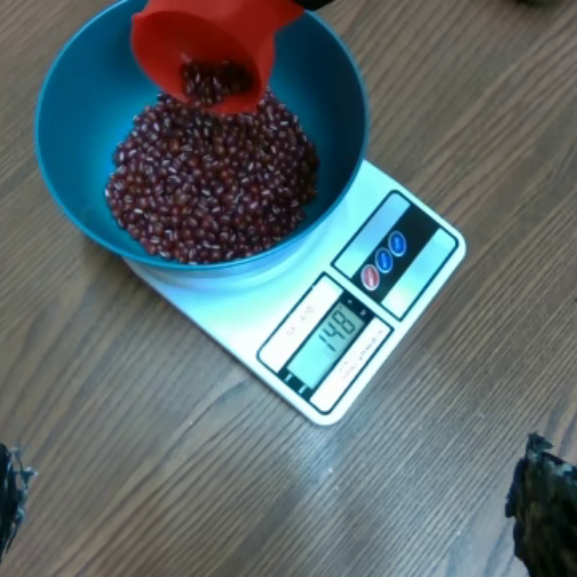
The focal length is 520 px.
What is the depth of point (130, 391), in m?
0.320
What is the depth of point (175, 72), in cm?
25.1
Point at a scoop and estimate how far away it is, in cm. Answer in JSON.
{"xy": [185, 31], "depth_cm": 22.4}
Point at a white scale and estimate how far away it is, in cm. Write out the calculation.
Position in the image: (313, 310)
Opposite edges: (227, 348), (377, 171)
Span in pixels = sqrt((377 - 227)^2 + (348 - 171)^2) = 232 px
Actual span ≈ 14.9 cm
Depth = focal length * actual span / span in pixels = 520 * 14.9 / 232 = 33.4 cm
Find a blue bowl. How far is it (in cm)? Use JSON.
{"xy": [96, 90], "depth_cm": 29.6}
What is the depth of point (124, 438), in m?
0.312
